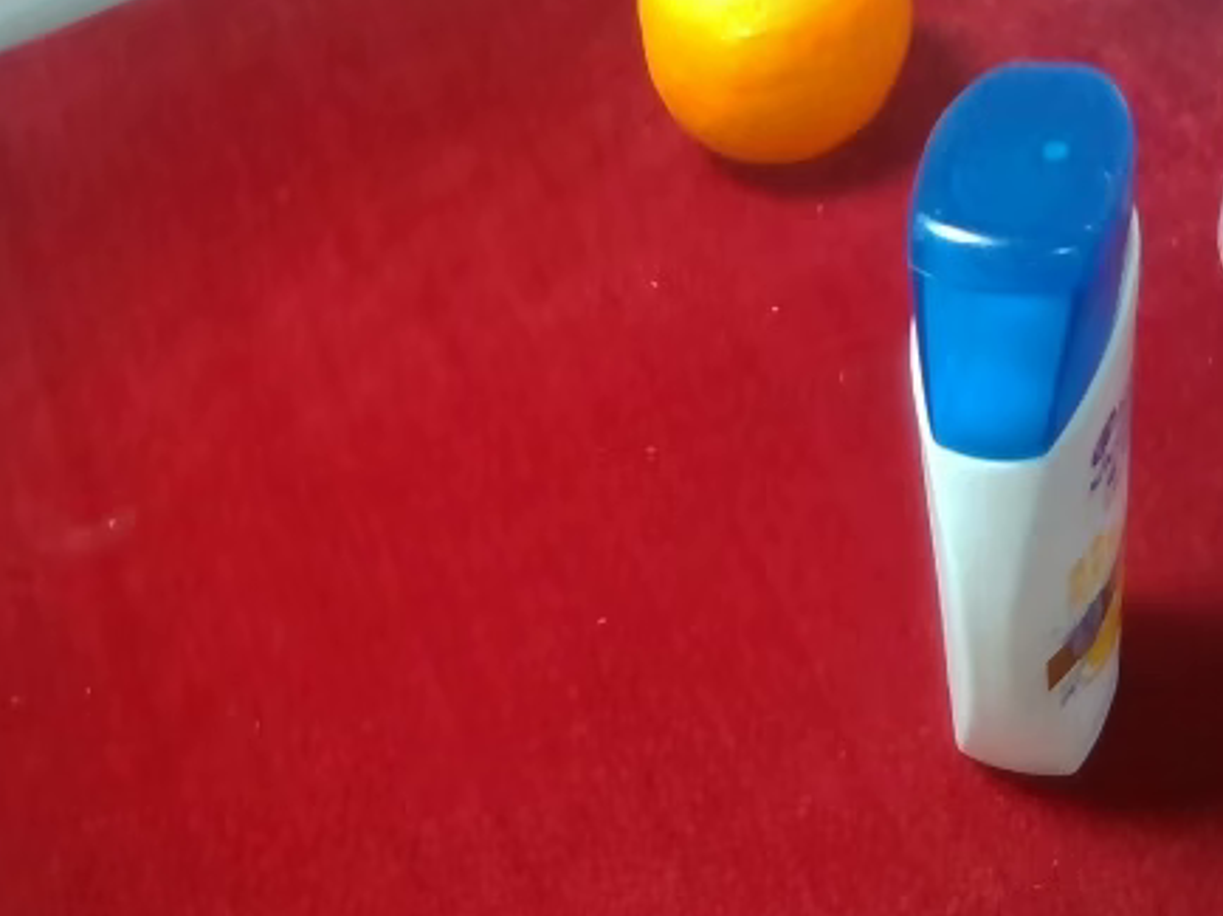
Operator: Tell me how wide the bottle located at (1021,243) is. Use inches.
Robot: 1.4
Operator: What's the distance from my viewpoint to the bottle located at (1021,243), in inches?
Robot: 9.7
